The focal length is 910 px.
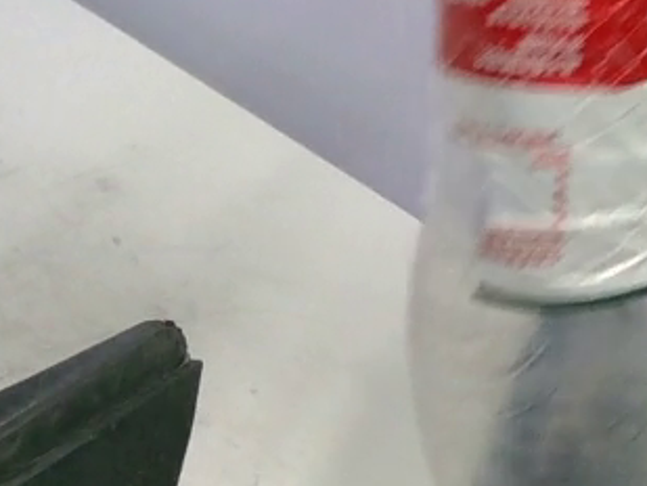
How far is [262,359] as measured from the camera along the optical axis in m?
0.594

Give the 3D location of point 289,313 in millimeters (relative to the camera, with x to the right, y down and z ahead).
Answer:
(-20, 48, 636)

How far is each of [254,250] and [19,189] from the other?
156 millimetres

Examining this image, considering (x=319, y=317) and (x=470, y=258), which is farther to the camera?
(x=319, y=317)

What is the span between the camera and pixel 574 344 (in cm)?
15.0

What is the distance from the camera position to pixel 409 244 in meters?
0.753

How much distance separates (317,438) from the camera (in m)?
0.563

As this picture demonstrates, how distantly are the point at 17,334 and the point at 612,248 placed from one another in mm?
452

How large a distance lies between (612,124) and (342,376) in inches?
19.17

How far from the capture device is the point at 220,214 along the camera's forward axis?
68.4 centimetres

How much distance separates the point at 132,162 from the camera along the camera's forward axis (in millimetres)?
690

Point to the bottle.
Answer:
(574, 143)

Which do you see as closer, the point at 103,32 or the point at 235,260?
the point at 235,260

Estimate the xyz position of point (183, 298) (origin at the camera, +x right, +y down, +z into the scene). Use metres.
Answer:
(-0.087, 0.035, 0.607)

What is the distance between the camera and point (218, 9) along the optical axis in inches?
32.85

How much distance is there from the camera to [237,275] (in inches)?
25.30

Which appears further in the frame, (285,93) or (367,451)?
(285,93)

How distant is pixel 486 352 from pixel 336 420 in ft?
1.431
